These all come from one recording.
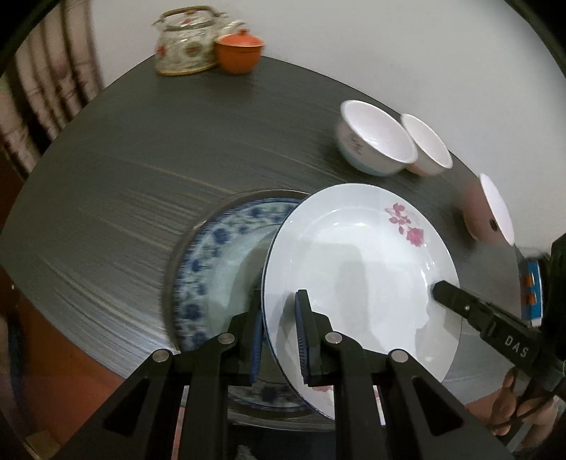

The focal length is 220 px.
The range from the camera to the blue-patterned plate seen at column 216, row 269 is 6 in.
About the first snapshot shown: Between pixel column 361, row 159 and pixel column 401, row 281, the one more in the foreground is pixel column 401, row 281.
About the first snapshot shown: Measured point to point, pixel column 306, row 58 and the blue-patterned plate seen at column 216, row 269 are 18 in apart.
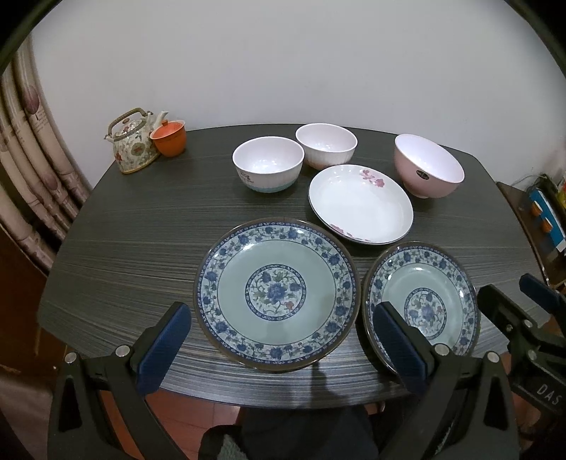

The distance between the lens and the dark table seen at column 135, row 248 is 12 in.
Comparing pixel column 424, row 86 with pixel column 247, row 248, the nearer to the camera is pixel column 247, row 248.
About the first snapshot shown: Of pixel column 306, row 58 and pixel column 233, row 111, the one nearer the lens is pixel column 233, row 111.
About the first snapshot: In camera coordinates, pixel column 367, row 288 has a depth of 6 in.
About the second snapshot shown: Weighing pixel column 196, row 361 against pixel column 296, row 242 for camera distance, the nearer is pixel column 196, row 361.
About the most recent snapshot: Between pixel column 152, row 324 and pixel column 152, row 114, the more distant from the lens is pixel column 152, row 114.
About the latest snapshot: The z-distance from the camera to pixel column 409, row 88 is 15 in.
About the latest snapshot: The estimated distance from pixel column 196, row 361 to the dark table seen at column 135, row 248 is 8 in.
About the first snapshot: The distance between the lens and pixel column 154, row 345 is 5 in.
